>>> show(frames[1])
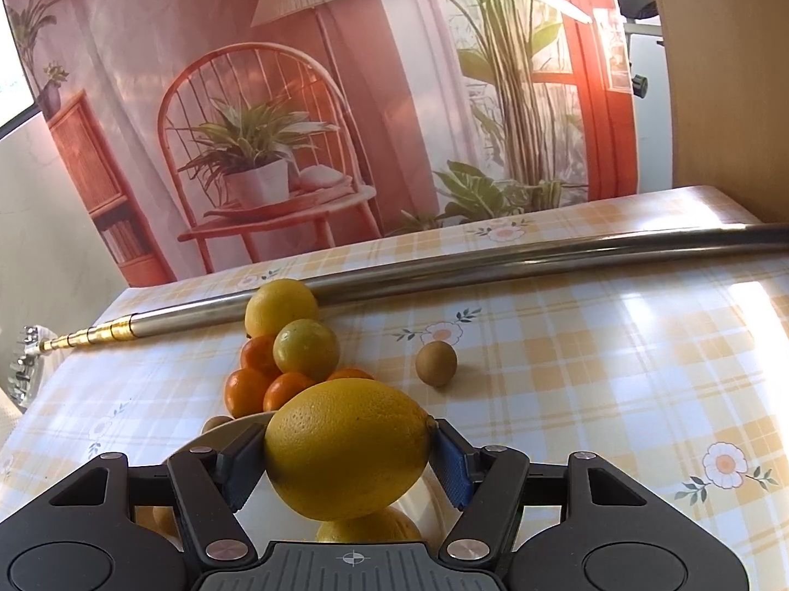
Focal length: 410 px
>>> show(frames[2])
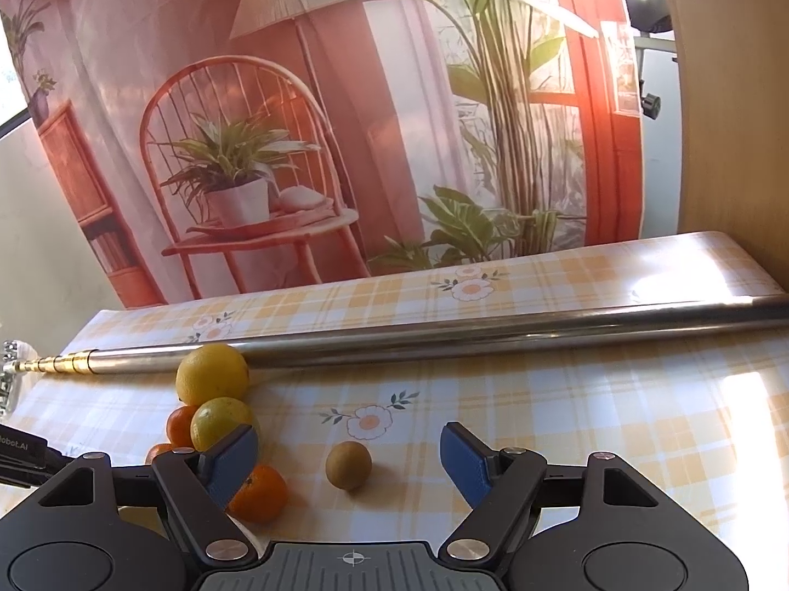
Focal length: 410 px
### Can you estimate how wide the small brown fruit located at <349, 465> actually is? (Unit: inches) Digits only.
1.1

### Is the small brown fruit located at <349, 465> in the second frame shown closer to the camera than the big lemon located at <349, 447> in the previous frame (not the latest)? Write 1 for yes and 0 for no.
0

